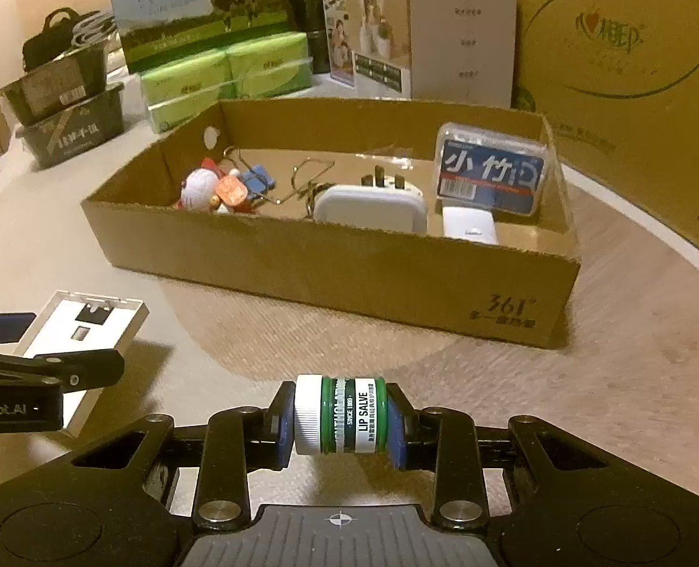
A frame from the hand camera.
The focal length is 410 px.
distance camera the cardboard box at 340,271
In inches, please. 8.7 in.
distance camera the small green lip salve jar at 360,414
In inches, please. 4.5 in.
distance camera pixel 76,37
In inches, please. 33.5 in.
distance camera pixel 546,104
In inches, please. 14.2 in.
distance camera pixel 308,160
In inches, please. 15.6 in.
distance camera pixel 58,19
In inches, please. 39.9 in.
